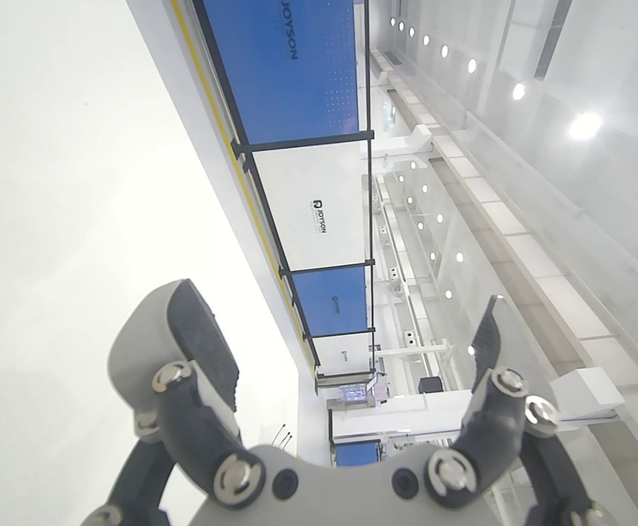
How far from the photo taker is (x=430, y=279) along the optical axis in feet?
19.904

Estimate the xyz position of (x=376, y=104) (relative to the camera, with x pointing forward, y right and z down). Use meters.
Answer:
(6.479, 1.293, -3.523)

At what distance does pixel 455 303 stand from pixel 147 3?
17.688 feet

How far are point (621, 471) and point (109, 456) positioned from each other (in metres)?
3.880

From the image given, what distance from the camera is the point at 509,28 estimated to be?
3.657m

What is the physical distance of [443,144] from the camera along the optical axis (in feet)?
16.848

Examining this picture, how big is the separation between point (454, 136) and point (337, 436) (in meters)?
5.339

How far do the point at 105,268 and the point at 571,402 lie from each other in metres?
3.416

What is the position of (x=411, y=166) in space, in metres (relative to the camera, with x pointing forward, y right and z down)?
(6.241, 2.034, -2.107)

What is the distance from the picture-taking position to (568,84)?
286.3 centimetres

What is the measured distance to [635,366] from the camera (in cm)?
221.8

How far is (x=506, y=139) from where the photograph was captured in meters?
3.872

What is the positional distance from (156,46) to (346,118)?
1.207m

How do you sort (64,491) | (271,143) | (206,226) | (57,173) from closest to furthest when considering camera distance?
(64,491) < (57,173) < (206,226) < (271,143)

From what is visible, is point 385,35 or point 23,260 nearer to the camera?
point 23,260

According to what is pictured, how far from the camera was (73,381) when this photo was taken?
0.734ft

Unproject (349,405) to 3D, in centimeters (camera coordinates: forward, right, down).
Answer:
(406.3, 45.6, 211.6)

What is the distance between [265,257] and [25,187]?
230.2 cm

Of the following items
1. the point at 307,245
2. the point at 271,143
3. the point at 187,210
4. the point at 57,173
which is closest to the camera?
the point at 57,173

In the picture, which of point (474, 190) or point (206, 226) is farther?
point (474, 190)

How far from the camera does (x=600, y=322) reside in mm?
2559

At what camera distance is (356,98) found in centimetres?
211.8

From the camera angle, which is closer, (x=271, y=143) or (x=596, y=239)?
(x=271, y=143)
